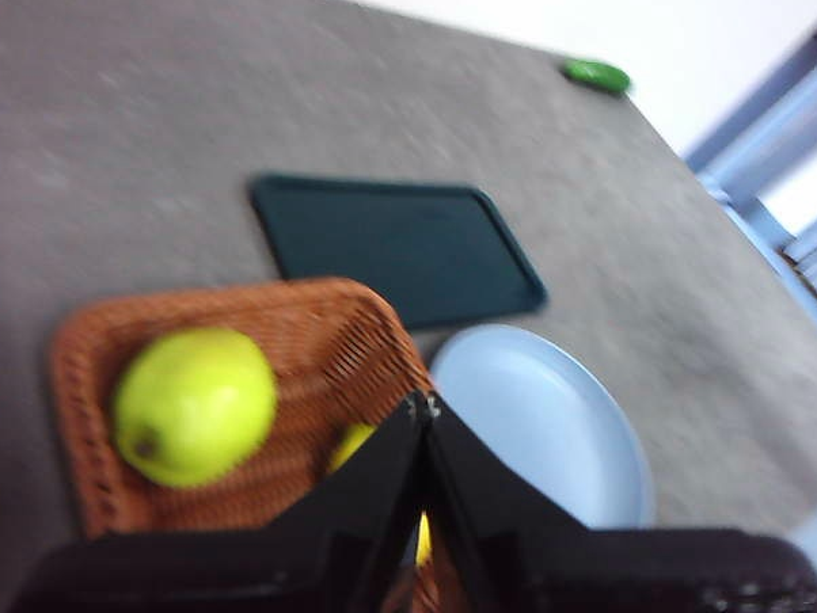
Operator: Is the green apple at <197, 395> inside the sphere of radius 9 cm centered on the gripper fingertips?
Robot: No
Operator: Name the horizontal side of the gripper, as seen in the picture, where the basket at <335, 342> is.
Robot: Left
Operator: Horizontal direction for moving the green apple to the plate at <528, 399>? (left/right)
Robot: Right
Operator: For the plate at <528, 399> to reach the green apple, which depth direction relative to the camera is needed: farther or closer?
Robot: Closer
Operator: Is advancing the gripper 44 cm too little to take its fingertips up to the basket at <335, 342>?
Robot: No
